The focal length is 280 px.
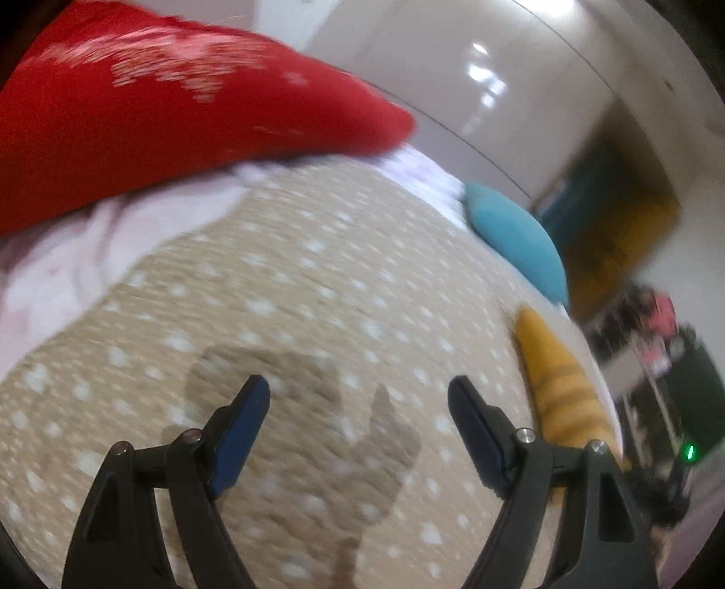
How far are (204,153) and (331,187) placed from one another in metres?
0.20

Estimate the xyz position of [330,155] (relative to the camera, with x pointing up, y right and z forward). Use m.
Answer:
(0.271, -0.050, 0.458)

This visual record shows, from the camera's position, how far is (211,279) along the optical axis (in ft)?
0.61

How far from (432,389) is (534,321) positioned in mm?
253

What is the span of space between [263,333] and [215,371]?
45 millimetres

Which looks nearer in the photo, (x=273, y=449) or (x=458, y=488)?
(x=273, y=449)

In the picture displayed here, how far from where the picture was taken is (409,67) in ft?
4.66

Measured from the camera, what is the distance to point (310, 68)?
302 mm

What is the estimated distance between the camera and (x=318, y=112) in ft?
1.06

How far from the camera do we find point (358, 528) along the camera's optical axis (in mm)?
123

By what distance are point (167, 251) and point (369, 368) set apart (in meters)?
0.18

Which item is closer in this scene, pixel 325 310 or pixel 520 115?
pixel 325 310

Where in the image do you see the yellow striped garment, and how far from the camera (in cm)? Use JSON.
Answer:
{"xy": [557, 385], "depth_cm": 25.7}

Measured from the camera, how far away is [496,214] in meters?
0.67

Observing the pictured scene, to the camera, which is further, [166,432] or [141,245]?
[141,245]

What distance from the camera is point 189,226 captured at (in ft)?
0.68

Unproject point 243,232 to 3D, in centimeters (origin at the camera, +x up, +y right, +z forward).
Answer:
(6.3, -10.3, 23.1)

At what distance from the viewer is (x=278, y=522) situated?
10.7cm
